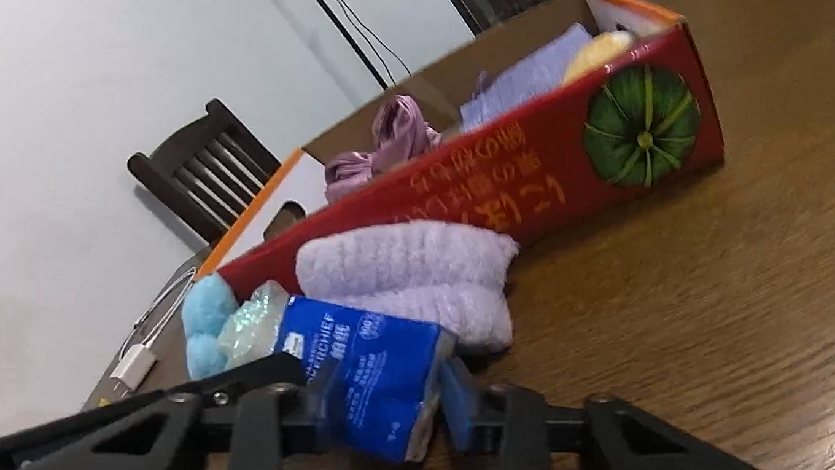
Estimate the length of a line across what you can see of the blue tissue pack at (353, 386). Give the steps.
Real span ~ 4.5 cm
Edge pixels: (339, 440), (373, 313)
Apparent span = sqrt((373 - 339)**2 + (440 - 313)**2) = 131 px
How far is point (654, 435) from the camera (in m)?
0.071
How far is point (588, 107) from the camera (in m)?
0.168
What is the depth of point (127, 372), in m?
0.440
